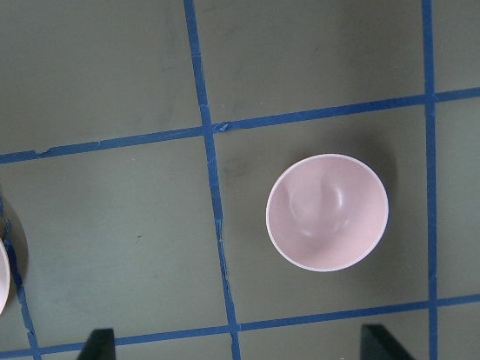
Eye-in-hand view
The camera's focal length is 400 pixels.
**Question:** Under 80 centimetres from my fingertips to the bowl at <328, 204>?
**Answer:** yep

